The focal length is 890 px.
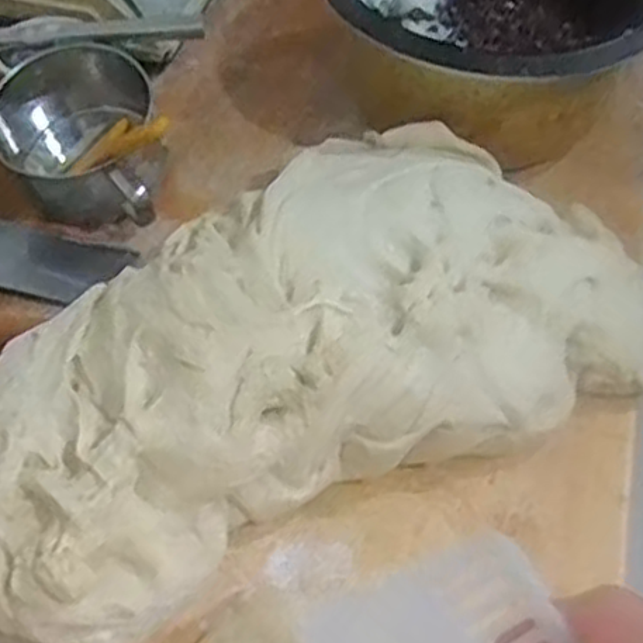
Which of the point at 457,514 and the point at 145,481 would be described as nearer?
the point at 145,481

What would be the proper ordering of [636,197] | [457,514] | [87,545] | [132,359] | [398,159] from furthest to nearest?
[636,197], [398,159], [457,514], [132,359], [87,545]

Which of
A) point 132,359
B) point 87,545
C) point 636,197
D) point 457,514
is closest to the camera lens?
point 87,545

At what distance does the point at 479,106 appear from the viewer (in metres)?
0.728

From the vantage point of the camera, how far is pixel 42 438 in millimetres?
548

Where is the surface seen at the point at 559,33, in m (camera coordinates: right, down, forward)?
(0.219, -0.266, 0.815)

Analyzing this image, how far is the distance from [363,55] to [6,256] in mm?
349

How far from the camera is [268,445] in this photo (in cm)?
54.4

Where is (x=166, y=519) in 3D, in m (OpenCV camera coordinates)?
(-0.091, 0.117, 0.529)

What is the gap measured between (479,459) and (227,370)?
0.209m

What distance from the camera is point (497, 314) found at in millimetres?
626

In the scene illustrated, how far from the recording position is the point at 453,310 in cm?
60.9

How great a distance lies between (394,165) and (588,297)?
18.0cm

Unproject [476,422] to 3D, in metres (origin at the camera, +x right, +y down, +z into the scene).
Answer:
(0.106, 0.069, 0.606)

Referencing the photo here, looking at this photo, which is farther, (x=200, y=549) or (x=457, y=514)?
(x=457, y=514)

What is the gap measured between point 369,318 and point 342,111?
31.3 centimetres

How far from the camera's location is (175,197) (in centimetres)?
79.7

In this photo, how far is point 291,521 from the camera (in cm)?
61.5

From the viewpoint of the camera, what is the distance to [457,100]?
2.392 ft

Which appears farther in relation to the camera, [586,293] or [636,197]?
[636,197]

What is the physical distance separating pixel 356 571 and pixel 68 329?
251mm

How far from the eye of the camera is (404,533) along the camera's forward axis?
0.610 meters

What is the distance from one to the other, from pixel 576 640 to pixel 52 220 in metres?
0.562
